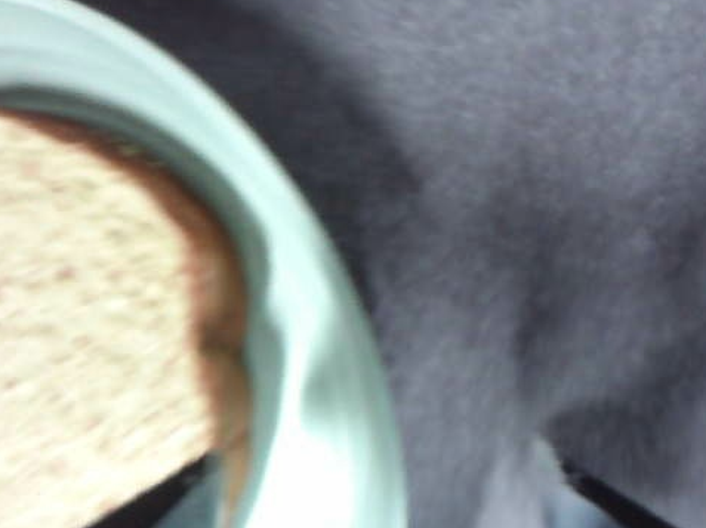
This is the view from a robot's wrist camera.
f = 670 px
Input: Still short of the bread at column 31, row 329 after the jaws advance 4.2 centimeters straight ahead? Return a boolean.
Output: False
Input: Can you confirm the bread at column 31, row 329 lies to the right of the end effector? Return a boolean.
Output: False
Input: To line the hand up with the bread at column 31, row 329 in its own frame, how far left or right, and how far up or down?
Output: Left 7.8 centimeters, up 2.1 centimeters
